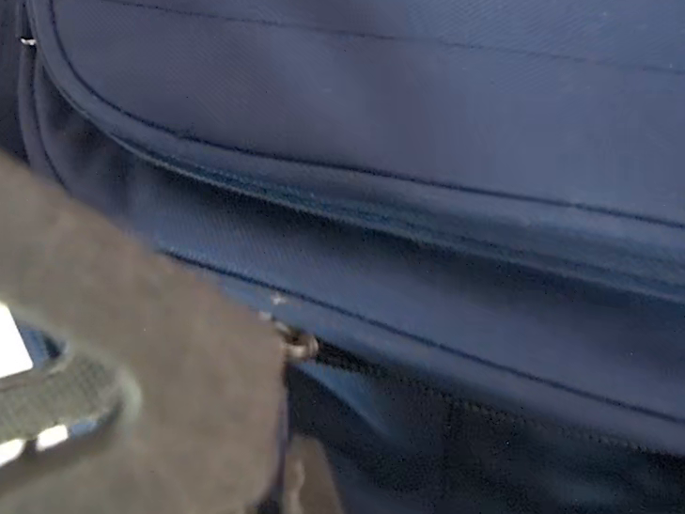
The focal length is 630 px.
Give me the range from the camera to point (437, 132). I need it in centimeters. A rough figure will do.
14 cm
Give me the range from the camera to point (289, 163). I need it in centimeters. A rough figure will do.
14 cm
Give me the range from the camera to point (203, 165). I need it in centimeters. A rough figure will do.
14 cm
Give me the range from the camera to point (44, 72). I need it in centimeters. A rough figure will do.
15 cm
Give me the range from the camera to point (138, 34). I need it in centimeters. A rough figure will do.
15 cm
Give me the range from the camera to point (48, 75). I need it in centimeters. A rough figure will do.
15 cm
